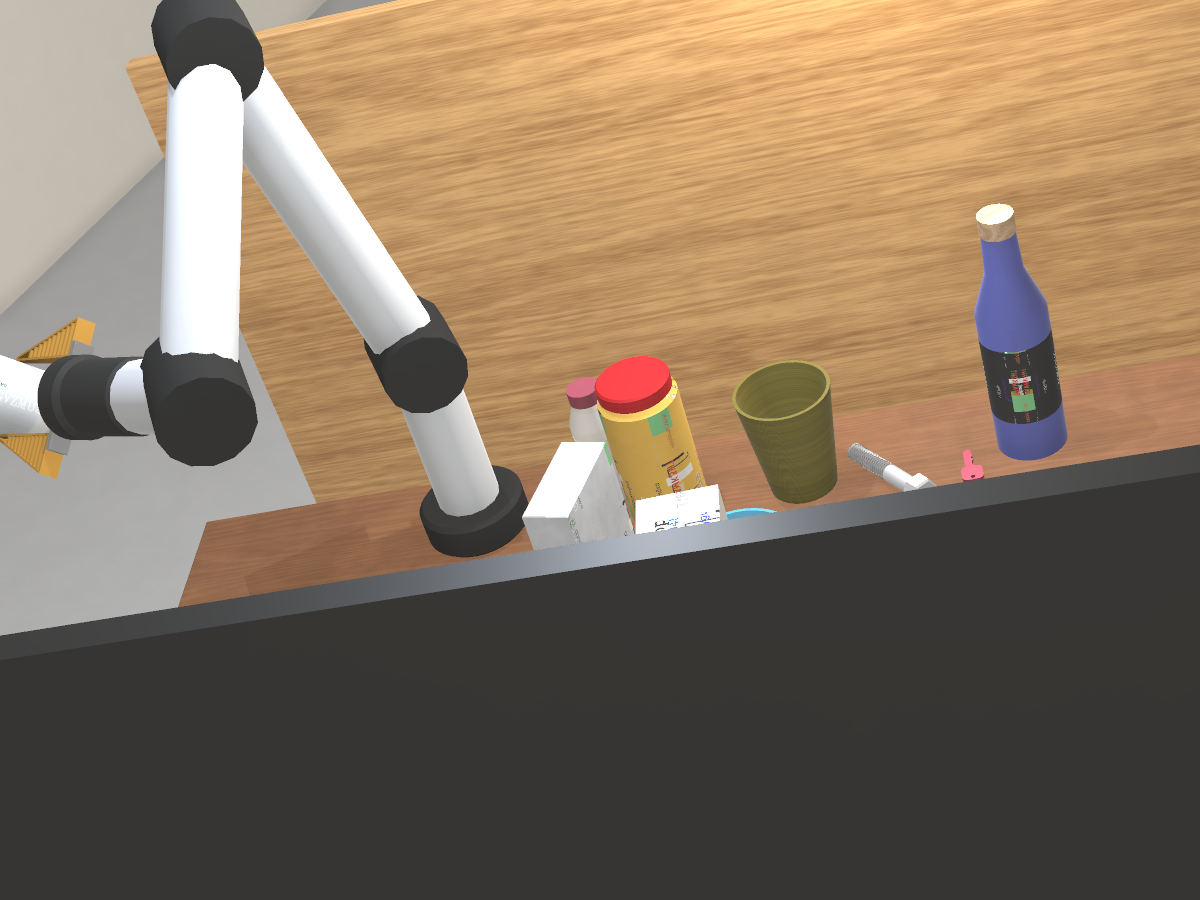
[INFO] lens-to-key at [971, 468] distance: 5.7 feet
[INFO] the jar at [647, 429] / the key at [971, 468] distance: 0.9 feet
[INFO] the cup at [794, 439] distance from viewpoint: 5.7 feet
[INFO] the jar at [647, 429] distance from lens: 5.7 feet
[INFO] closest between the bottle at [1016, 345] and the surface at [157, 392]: The surface at [157, 392]
